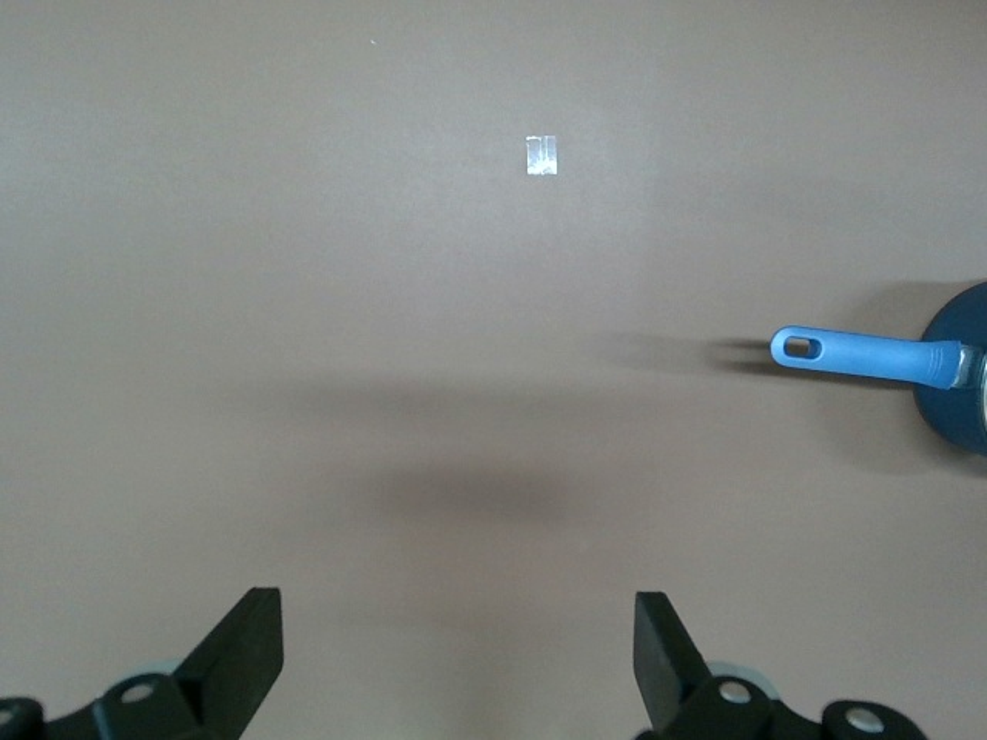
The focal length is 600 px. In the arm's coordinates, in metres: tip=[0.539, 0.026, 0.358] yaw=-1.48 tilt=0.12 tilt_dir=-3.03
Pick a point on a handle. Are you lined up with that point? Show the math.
Handle: at (865, 355)
Spot straight below the gripper: (484, 362)
Offset right in the image ≈ 0.288 m
Offset up in the image ≈ 0.012 m
Image right, in the arm's axes = (cos(yaw), sin(yaw)) = (cos(-1.48), sin(-1.48)) = (0.091, -0.996)
Image up, in the arm's axes = (-sin(yaw), cos(yaw)) = (0.996, 0.091)
Move = offset right × image right + offset up × image up = 0.288 × (0.091, -0.996) + 0.012 × (0.996, 0.091) = (0.038, -0.286) m
Goal = tip + move = (0.539, 0.026) + (0.038, -0.286) = (0.577, -0.260) m
Length of the move = √(0.038² + (-0.286)²) = 0.289 m
Lined up (within 0.02 m)? 0.289 ≥ 0.02, so no
